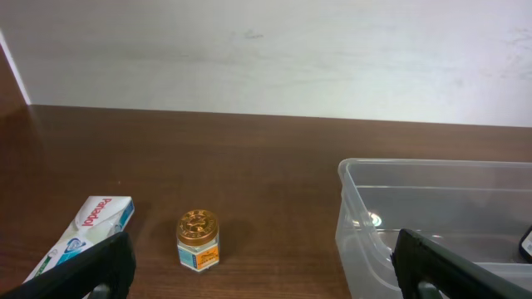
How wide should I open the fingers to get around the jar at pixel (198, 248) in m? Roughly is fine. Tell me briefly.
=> It measures about 0.04m.
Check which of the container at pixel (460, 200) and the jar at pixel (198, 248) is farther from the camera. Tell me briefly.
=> The container lies farther out.
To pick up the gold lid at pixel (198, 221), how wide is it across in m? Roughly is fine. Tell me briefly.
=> roughly 0.04m
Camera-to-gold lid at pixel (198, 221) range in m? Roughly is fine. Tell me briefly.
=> I'd estimate 0.26m.
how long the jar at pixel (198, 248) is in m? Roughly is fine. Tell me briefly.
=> Approximately 0.06m.
